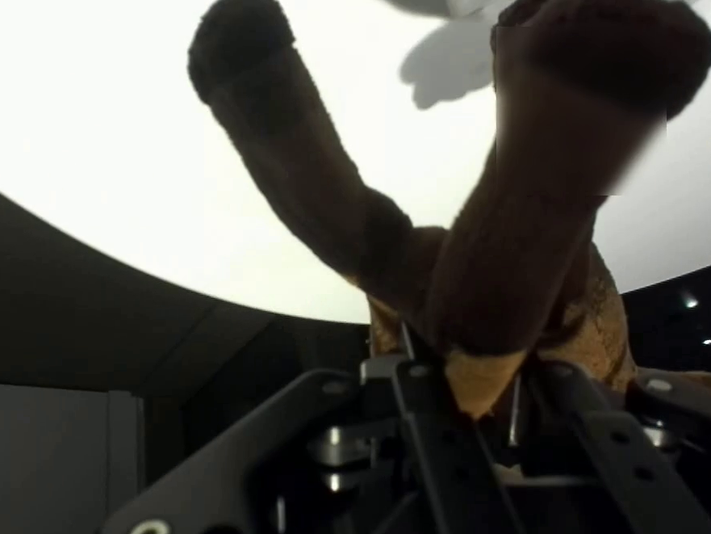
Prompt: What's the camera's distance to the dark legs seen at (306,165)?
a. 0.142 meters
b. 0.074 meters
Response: a. 0.142 meters

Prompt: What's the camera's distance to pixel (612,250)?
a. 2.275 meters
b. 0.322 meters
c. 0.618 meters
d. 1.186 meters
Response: c. 0.618 meters

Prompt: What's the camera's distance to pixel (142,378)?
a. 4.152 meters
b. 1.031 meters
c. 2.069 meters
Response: c. 2.069 meters

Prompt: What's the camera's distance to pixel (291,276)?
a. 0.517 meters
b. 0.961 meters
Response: a. 0.517 meters

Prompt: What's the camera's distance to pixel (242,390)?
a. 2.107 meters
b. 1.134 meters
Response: a. 2.107 meters

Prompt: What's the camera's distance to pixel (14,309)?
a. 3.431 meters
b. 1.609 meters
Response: b. 1.609 meters

